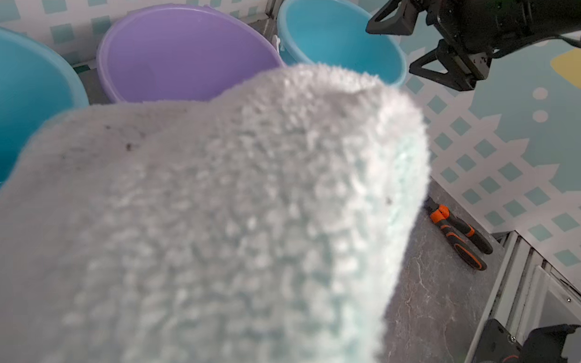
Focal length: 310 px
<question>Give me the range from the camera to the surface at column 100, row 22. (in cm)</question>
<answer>51.1 centimetres.</answer>
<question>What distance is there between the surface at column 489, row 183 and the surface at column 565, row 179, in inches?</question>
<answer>4.8 inches.</answer>
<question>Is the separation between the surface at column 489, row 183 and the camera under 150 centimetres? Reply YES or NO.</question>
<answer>YES.</answer>
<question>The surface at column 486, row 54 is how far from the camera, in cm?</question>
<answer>31.9 centimetres.</answer>
